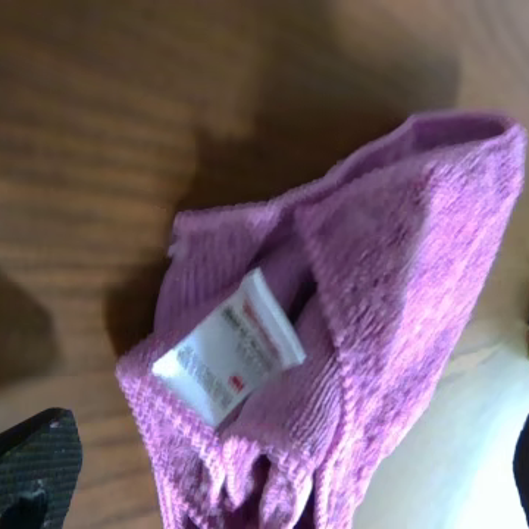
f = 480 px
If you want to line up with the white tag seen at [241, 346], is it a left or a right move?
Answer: left
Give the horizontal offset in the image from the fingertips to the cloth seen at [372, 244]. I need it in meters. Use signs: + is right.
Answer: +0.020
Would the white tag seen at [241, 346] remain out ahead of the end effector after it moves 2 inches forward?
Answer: no
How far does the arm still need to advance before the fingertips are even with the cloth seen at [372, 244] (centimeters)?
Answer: 3.4
